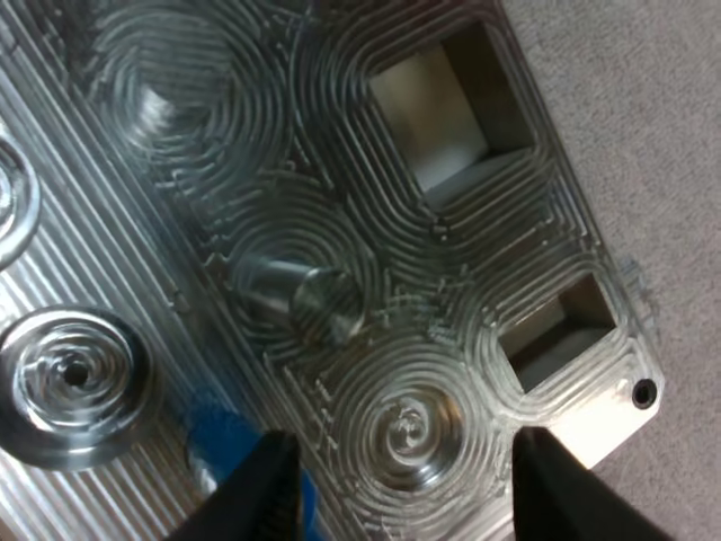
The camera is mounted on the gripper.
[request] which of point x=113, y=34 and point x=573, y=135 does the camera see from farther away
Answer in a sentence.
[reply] Point x=573, y=135 is farther.
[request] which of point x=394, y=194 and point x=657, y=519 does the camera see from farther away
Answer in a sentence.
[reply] Point x=657, y=519 is farther.
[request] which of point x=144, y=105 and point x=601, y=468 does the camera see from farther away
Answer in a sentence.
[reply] Point x=601, y=468 is farther.
